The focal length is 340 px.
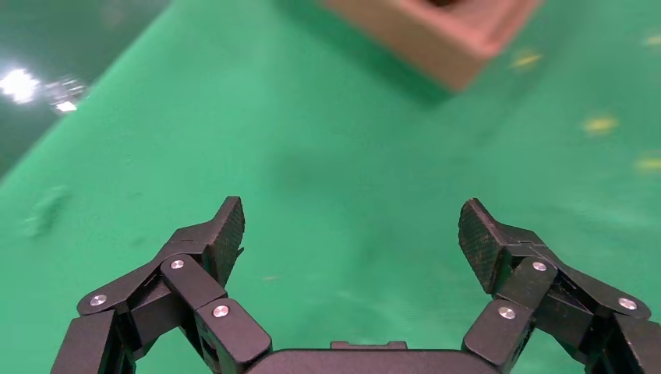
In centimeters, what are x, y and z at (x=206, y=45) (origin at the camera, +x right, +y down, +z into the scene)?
(-9.7, -11.3, 26.2)

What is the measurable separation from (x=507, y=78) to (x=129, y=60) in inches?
11.36

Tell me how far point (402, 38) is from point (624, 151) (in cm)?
17.1

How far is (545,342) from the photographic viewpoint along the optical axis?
0.714 ft

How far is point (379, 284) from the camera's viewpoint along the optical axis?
229 mm

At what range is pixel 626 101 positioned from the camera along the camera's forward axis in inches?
9.26

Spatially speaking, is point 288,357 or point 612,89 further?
point 612,89

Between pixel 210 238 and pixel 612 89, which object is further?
pixel 612 89

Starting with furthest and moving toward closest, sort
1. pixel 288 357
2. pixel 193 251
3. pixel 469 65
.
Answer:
pixel 469 65 → pixel 193 251 → pixel 288 357

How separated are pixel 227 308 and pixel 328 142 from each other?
17.4 centimetres

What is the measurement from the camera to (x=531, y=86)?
241mm

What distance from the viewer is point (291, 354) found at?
0.071m

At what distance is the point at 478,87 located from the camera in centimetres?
24.3

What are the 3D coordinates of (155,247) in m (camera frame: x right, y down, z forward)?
(-0.127, 0.040, 0.243)

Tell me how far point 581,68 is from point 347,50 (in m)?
0.169

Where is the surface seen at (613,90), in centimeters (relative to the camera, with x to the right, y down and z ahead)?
(19.9, -7.1, 23.7)

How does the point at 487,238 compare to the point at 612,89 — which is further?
the point at 612,89

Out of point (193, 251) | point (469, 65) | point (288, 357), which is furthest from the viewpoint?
point (469, 65)

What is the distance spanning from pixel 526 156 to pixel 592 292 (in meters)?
0.161

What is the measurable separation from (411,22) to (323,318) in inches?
7.83

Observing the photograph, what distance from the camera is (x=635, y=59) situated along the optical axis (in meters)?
0.239

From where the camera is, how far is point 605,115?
23.5 cm

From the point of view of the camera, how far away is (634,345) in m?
0.077
